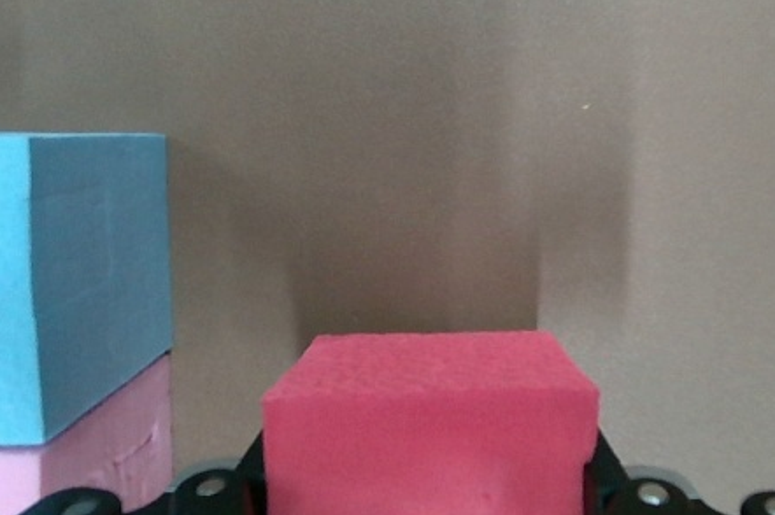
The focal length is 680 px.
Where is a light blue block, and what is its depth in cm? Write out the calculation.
Position in the image: (42, 309)
Edge pixels: (42, 135), (42, 442)
Apparent size = 442 - 135 = 307 px
Real size ≈ 5.8 cm
Depth = focal length · real size / apparent size = 680 · 5.8 / 307 = 12.8 cm
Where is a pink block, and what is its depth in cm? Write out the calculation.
Position in the image: (428, 456)
Edge pixels: (267, 468), (581, 468)
Apparent size = 581 - 267 = 314 px
Real size ≈ 5.7 cm
Depth = focal length · real size / apparent size = 680 · 5.7 / 314 = 12.3 cm
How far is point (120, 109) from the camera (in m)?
0.181
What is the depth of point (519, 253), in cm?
18.7
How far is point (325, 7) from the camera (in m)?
0.180
